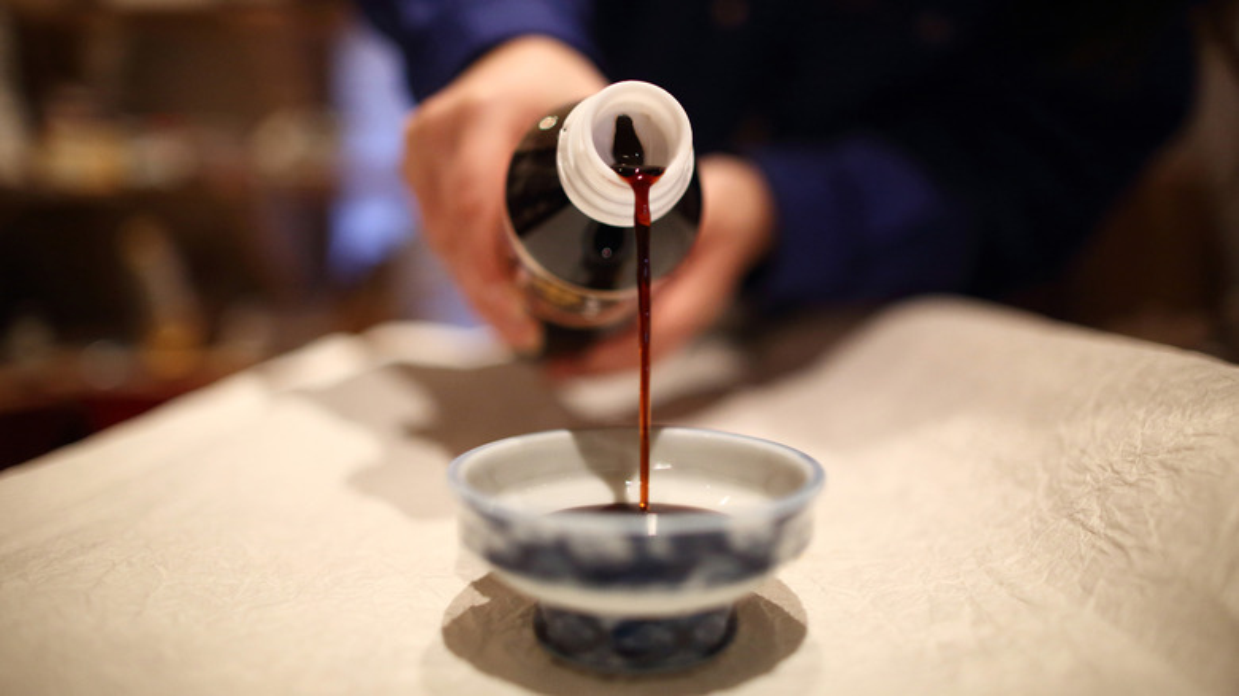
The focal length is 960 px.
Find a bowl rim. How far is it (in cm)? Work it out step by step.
Pixel: (642, 522)
Endpoints: (451, 487), (820, 490)
Size in pixels = √((820 - 451)² + (490 - 487)²) = 369 px
Real size ≈ 7.8 cm
Depth = focal length × real size / size in pixels = 960 × 7.8 / 369 = 20.3 cm
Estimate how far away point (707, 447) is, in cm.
26.7
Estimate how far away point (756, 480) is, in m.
0.26
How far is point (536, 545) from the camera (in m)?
0.20
